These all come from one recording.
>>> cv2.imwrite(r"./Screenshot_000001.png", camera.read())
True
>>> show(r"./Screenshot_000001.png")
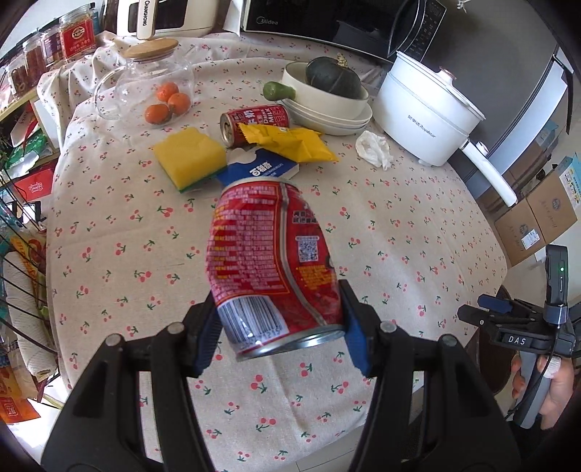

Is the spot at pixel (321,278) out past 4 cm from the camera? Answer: yes
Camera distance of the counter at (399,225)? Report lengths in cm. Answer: 27.3 cm
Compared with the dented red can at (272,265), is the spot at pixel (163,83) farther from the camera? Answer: yes
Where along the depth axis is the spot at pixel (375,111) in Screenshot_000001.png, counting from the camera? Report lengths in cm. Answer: 39.5 cm
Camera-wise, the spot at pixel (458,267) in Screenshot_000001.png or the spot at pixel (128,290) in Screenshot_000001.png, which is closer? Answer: the spot at pixel (128,290) in Screenshot_000001.png
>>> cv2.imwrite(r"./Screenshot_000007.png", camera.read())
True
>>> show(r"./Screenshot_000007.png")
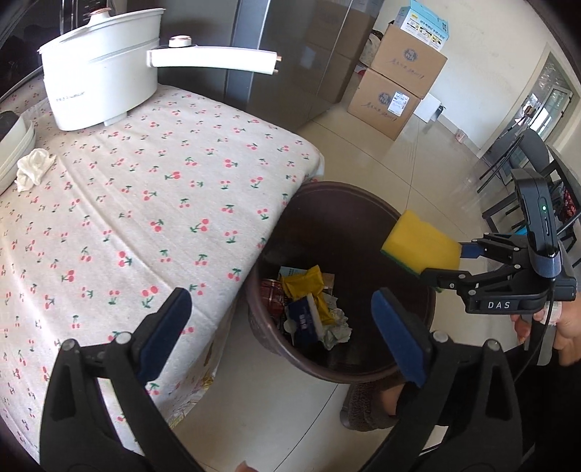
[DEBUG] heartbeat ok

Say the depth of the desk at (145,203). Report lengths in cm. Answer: 18.9 cm
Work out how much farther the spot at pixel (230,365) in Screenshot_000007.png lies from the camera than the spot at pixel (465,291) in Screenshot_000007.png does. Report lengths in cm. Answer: 25.2 cm
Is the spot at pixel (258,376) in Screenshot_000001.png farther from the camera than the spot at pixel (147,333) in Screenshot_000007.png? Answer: yes
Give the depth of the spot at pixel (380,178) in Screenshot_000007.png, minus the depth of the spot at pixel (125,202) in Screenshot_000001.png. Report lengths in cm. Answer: 61.4 cm
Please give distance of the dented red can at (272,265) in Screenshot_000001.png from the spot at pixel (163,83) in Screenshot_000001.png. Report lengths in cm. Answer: 38.3 cm
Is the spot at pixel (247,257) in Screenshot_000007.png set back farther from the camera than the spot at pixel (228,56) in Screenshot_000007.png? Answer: no
